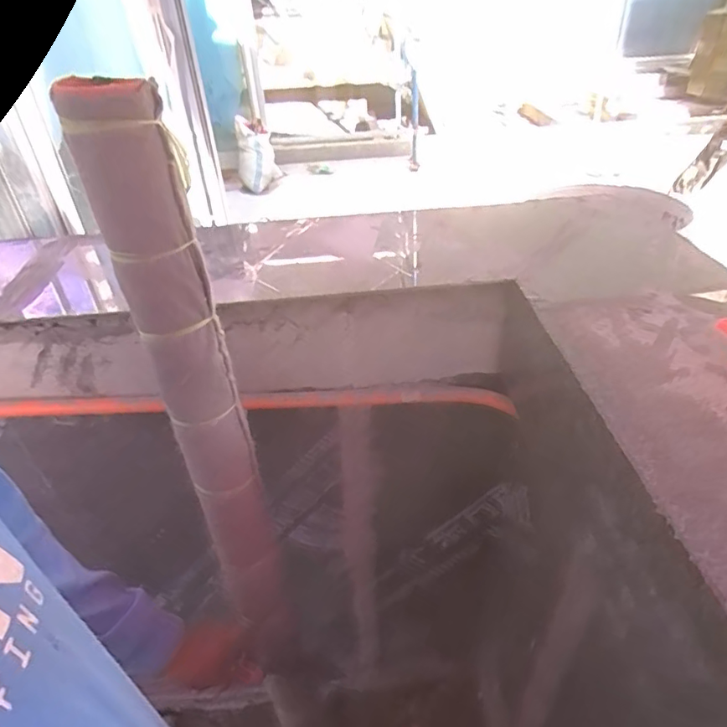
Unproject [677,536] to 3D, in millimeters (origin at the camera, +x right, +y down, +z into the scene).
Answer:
(188, 104, 312)

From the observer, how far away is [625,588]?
389 mm

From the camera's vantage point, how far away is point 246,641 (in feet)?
2.070

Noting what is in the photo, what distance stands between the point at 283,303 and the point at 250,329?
5.8 cm

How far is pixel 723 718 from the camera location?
0.929 feet

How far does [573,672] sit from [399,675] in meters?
0.732

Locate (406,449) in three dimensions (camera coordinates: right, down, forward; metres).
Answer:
(0.066, 0.131, 0.791)

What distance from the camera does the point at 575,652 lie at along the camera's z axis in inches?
24.36

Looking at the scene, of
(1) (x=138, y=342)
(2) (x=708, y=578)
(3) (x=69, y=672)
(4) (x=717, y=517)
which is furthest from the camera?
(1) (x=138, y=342)

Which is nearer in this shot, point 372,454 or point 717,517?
point 717,517

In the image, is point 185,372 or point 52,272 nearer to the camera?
point 185,372

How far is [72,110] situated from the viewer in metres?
0.333

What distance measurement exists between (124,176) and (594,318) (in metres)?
0.419

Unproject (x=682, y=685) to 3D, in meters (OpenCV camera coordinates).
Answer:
(0.196, 0.198, 0.320)

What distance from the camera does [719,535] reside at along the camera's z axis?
31.1 cm

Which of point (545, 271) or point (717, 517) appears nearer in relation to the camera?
point (717, 517)

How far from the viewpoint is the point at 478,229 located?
672 millimetres

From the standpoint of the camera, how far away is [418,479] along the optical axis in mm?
834

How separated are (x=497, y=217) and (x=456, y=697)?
1.078 meters

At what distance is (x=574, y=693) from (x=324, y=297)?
22.79 inches

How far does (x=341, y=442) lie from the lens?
752 mm

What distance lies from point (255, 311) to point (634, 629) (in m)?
0.490

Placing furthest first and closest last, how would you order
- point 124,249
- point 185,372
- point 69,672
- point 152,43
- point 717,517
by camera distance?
point 152,43 → point 185,372 → point 124,249 → point 717,517 → point 69,672
